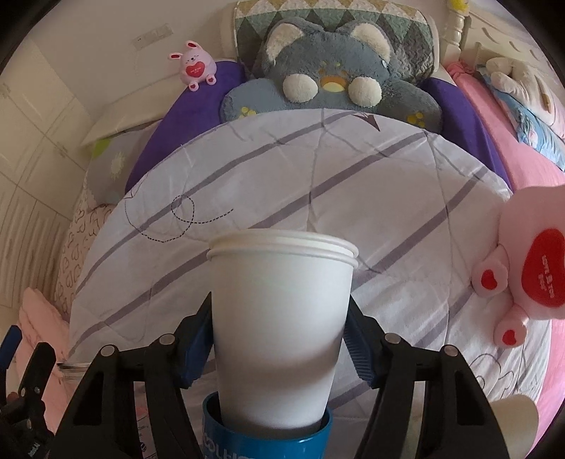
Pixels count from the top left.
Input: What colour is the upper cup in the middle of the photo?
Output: The upper cup is white.
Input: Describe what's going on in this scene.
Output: A gripper with dark jaws is around a white cup that sits in or just above a blue one. Behind them is a pale surface with grey stripes and stitched lines, with a grey plush toy at the far end. Pink soft toys and pink bedding can be seen around the edges.
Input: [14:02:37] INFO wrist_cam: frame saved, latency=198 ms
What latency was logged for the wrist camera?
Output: 198 ms
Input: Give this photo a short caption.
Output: Gripper with a white cup over a blue cup
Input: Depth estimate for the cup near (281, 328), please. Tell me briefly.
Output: I'd say 7.0 centimetres.
